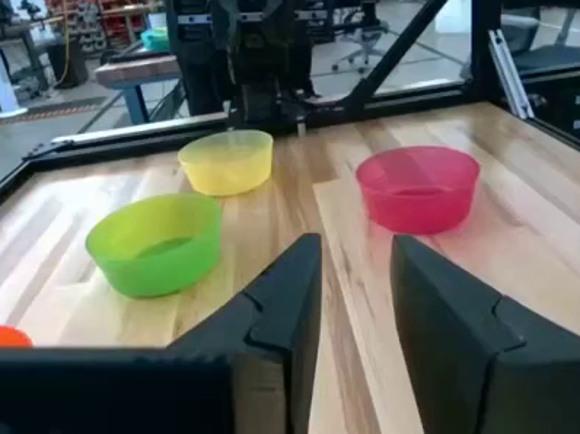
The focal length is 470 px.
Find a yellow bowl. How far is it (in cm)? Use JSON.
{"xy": [238, 162], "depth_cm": 55.0}
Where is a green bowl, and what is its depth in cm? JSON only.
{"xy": [166, 259], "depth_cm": 38.0}
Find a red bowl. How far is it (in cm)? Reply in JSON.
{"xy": [416, 179], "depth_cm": 51.8}
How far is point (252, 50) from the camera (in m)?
0.688
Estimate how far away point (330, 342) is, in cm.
32.5
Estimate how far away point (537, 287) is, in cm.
35.0
